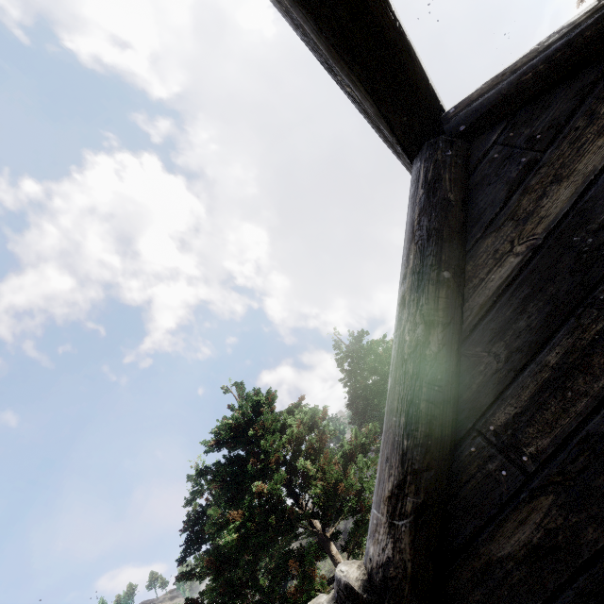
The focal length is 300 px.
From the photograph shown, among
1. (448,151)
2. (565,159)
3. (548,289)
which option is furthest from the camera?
(448,151)

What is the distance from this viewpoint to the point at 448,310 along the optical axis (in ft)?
5.70

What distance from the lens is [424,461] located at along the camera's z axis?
1.57 metres

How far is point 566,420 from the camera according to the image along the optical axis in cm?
139

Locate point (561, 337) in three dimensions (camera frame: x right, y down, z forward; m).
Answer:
(1.27, 0.17, 1.48)

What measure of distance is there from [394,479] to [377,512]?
25 centimetres

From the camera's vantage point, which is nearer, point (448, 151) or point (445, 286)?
point (445, 286)

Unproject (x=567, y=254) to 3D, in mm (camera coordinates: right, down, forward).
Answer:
(1362, -244, 1549)

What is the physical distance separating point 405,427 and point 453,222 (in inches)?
49.3

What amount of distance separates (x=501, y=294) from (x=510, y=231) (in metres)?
0.38

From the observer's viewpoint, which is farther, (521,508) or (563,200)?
(563,200)

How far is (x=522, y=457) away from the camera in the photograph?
57.3 inches

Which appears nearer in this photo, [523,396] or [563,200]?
[523,396]

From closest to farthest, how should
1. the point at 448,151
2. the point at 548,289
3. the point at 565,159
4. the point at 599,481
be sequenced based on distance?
the point at 599,481 → the point at 548,289 → the point at 565,159 → the point at 448,151

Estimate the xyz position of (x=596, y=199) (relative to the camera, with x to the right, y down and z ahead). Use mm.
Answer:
(1496, -520, 1532)

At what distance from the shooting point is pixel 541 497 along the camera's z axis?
4.52ft

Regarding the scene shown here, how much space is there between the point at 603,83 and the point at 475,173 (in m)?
0.70

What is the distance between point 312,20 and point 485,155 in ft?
4.26

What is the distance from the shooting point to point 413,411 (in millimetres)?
1627

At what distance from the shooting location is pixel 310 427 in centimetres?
783

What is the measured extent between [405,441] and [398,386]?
11.3 inches

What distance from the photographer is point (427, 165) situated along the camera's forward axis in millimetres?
2012

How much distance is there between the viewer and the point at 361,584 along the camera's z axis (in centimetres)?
155
